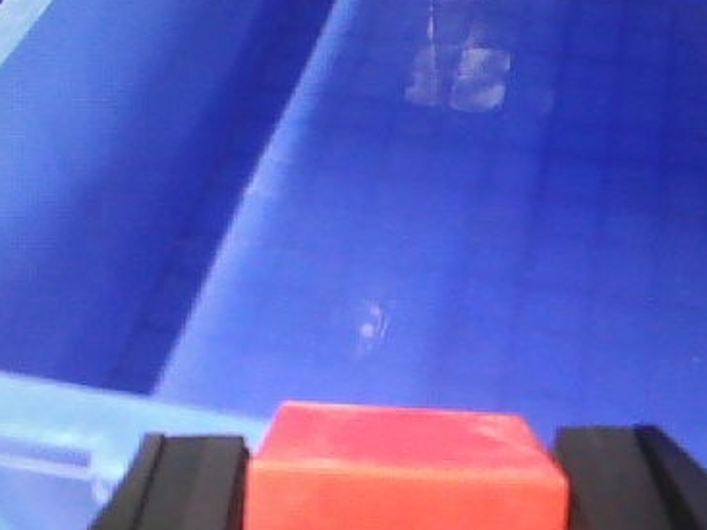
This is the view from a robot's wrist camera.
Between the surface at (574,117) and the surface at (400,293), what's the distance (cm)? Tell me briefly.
Measured point to point, the surface at (574,117) and the surface at (400,293) are 16.3 centimetres apart.

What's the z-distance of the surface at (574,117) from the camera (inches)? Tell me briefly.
The distance from the camera to the surface at (574,117) is 21.6 inches.

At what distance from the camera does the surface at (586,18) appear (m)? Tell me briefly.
The range from the camera to the surface at (586,18) is 0.606 metres.

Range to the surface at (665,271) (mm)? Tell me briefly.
From the viewpoint of this photo, the surface at (665,271) is 470 millimetres away.

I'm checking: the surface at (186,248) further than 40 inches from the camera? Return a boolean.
false

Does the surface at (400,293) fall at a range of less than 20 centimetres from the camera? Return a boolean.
false

